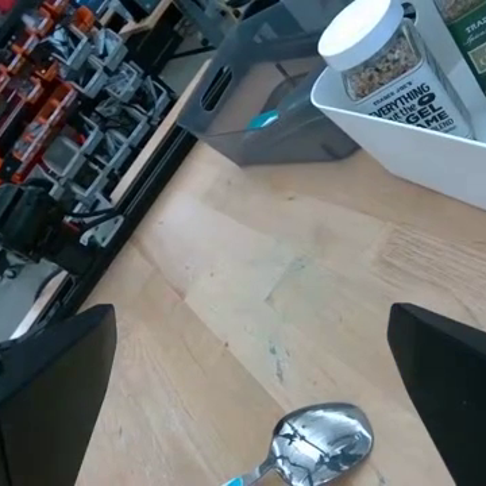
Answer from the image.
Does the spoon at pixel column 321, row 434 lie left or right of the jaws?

right

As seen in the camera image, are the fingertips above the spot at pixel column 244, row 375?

yes

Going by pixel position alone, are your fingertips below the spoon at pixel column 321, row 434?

no

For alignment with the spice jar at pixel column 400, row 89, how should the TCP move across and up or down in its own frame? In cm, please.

9.5 cm to the right, 5.2 cm up

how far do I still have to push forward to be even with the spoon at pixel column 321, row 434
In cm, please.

9.3 cm

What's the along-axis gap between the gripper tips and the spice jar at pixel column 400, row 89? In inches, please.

6.3 in

